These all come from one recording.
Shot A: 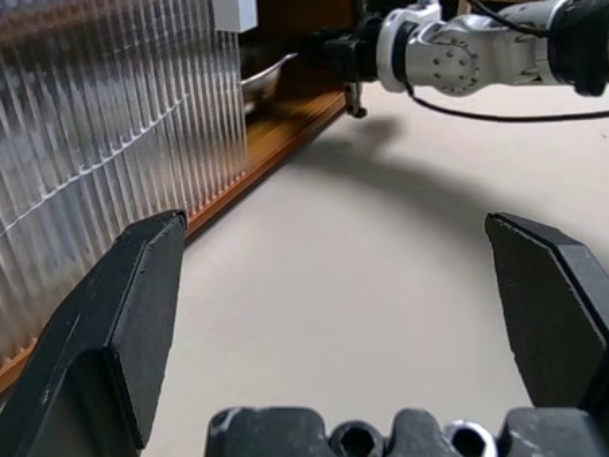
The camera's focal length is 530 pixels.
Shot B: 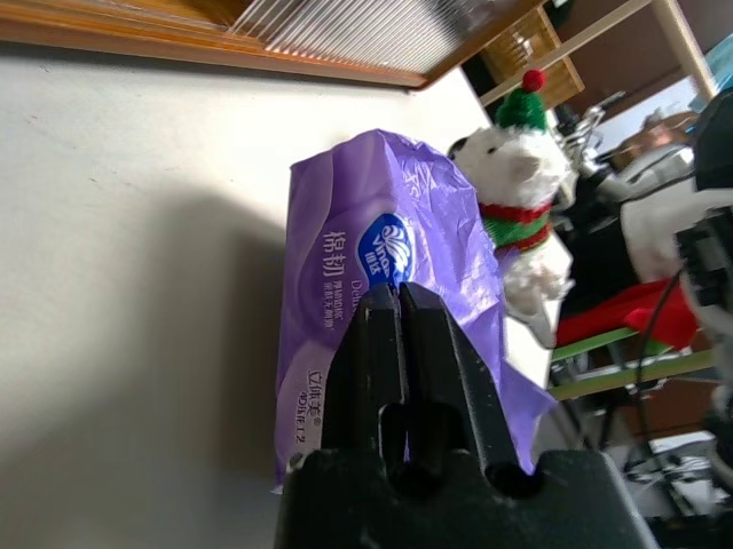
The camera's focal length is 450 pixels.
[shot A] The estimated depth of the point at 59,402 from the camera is 6cm.
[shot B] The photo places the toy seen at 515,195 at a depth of 31cm.
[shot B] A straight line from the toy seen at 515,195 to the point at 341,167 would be 20cm long.
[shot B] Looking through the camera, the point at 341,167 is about 14cm away.
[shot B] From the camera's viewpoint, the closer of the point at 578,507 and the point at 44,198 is the point at 578,507.
